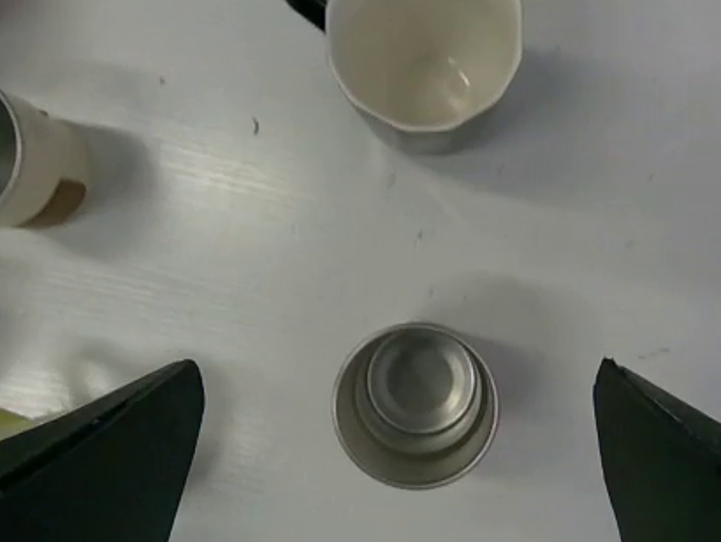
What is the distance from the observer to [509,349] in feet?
1.289

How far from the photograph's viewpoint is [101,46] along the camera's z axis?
1.388 feet

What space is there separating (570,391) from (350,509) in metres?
0.146

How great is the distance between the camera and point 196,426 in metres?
0.150

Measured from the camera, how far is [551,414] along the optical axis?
390mm

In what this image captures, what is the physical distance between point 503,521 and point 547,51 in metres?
0.272

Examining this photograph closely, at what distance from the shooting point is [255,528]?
410 millimetres

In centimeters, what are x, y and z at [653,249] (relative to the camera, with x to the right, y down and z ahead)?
(16.8, -1.3, 38.3)

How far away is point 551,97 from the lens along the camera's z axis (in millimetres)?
391

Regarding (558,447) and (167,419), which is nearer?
(167,419)

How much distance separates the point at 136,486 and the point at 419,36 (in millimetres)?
281

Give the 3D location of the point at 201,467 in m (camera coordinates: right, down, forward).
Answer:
(-0.093, 0.116, 0.414)

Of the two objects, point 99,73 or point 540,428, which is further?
point 99,73

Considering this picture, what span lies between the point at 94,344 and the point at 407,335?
0.615 ft

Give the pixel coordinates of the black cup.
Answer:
(424,36)

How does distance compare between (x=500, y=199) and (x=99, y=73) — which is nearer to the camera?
(x=500, y=199)

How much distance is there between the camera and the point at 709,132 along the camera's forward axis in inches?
14.98

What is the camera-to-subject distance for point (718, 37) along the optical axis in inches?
14.97
